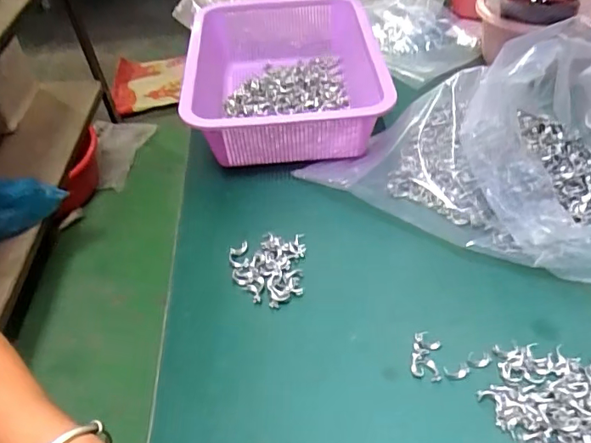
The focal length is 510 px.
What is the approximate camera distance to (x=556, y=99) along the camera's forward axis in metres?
0.517

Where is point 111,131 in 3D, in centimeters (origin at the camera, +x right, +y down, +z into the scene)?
(-66.5, -32.3, 186.5)

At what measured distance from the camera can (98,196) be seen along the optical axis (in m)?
1.644

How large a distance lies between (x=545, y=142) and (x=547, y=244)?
0.100 m

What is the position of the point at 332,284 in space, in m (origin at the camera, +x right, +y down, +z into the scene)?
(0.032, 0.056, 0.448)

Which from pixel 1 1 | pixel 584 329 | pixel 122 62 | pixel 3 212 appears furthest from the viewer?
pixel 122 62

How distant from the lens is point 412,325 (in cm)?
41.2

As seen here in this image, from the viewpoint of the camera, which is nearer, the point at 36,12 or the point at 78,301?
the point at 78,301

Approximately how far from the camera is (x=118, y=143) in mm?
1819

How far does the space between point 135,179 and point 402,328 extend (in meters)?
1.418

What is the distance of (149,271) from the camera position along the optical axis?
1.432 m

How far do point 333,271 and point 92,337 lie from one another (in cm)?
114.3

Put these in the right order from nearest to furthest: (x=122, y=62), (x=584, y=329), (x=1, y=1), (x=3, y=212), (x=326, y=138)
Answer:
1. (x=584, y=329)
2. (x=326, y=138)
3. (x=3, y=212)
4. (x=1, y=1)
5. (x=122, y=62)

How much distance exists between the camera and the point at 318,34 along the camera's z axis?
0.739 metres

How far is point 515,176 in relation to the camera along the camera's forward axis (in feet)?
1.565

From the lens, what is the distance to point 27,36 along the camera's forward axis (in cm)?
233.7

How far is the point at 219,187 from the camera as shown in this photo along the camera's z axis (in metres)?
0.563

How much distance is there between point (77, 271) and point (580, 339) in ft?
4.434

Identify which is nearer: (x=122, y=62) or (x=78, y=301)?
(x=78, y=301)

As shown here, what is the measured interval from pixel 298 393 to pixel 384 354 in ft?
0.243

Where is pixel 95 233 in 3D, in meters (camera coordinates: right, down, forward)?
(-0.596, 0.037, 1.520)

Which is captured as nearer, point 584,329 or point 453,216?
point 584,329

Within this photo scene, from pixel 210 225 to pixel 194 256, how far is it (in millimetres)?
44
